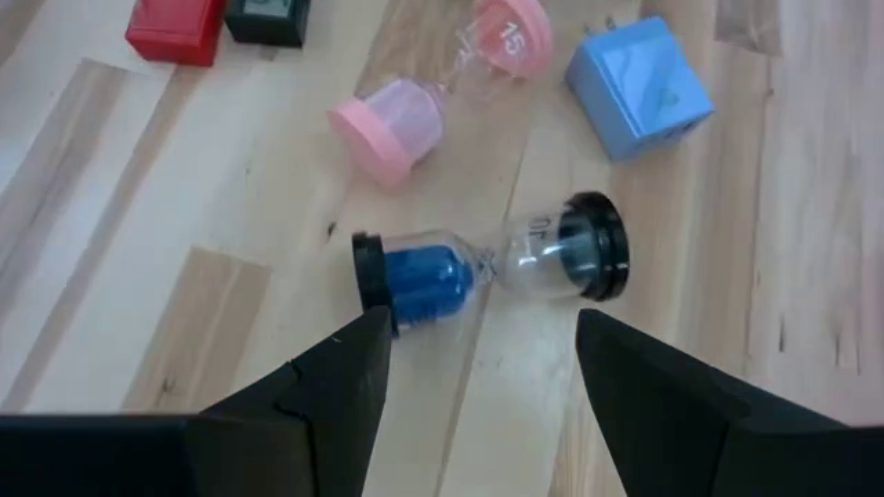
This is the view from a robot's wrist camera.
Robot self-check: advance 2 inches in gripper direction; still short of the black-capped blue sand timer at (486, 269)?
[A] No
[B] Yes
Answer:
[B] Yes
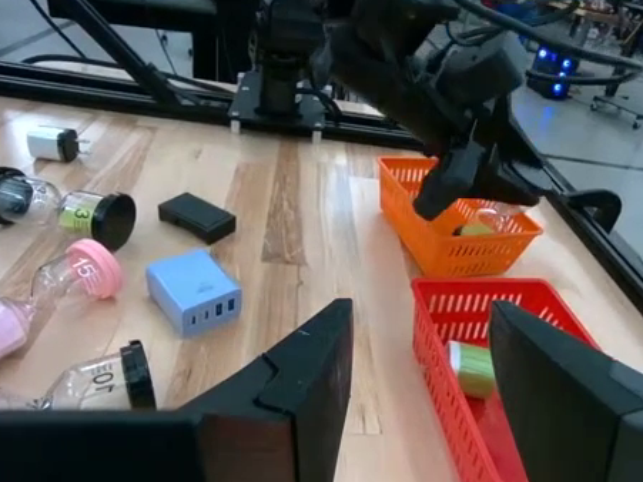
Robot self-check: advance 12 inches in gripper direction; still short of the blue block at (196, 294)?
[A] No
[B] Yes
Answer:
[A] No
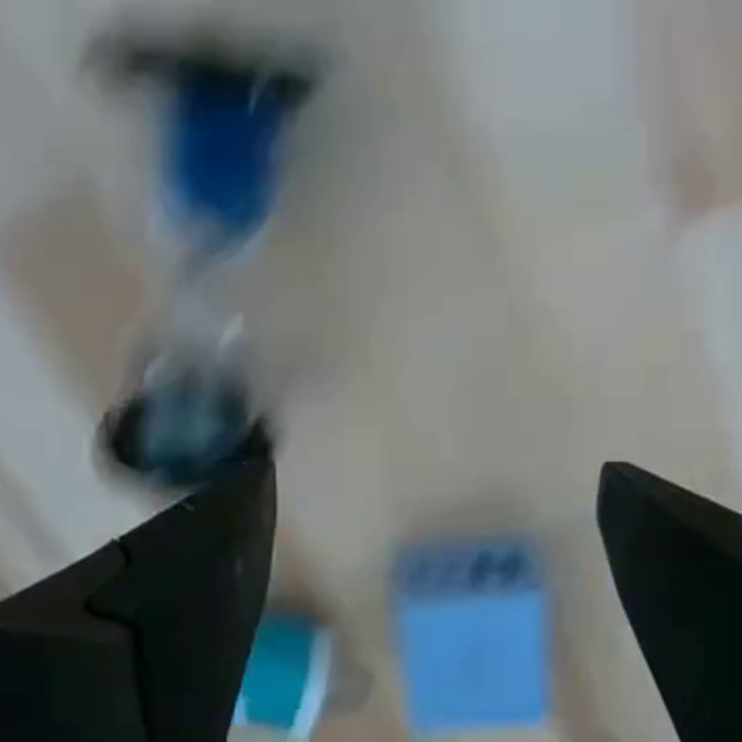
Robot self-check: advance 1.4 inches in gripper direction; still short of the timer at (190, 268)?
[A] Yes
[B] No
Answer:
[A] Yes
